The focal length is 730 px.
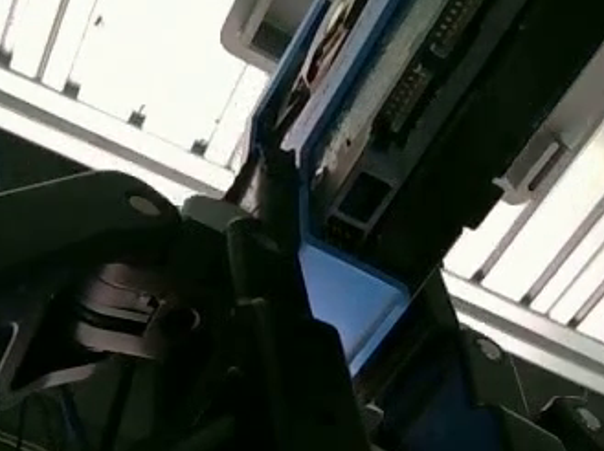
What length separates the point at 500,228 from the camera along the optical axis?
0.46 metres

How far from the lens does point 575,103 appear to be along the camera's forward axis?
0.42m

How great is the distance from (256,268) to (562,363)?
0.46 m

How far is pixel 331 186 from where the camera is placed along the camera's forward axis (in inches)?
4.76

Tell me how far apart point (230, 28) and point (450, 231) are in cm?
31.0

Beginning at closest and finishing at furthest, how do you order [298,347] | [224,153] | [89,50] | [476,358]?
[298,347] < [476,358] < [89,50] < [224,153]

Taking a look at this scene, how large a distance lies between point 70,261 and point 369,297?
50 mm

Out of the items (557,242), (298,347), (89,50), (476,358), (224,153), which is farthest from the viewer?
(557,242)

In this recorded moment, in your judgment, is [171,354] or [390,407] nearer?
[171,354]

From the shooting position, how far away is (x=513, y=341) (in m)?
0.50

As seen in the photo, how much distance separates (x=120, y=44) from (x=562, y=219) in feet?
0.94

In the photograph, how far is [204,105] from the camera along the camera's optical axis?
1.397 ft

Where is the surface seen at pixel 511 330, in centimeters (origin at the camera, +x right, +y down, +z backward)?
(14.4, 7.3, -50.0)

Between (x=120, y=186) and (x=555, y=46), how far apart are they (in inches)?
2.55

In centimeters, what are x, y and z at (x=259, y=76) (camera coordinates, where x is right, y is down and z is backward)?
(-2.4, -8.4, -42.0)

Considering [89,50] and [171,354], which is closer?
[171,354]

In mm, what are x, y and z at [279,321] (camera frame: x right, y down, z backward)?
(-3, 12, -93)

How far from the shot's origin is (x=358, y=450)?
78 mm

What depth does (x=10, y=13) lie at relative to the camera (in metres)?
0.40

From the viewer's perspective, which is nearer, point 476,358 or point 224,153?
point 476,358

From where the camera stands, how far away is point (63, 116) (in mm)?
427

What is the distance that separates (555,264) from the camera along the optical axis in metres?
0.48

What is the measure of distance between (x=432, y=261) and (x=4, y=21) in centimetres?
35.7
